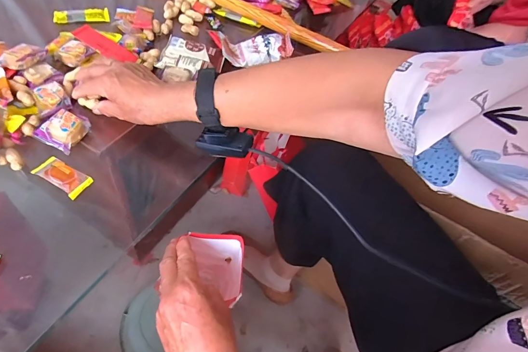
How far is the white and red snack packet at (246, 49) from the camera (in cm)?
53.3
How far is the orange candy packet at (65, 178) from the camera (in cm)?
39.0
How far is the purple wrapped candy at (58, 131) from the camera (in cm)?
42.1
